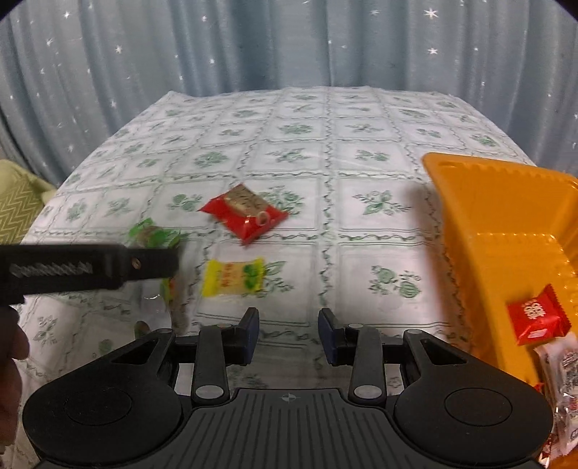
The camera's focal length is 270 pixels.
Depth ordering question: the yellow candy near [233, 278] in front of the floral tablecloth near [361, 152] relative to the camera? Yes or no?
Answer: Yes.
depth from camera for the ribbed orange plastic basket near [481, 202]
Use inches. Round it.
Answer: 7in.
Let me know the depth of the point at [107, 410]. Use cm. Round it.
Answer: 4cm.
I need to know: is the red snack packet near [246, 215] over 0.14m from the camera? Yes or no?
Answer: Yes.
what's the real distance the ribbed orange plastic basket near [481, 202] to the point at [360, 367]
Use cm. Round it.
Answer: 20cm.
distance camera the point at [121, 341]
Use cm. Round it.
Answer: 17cm.
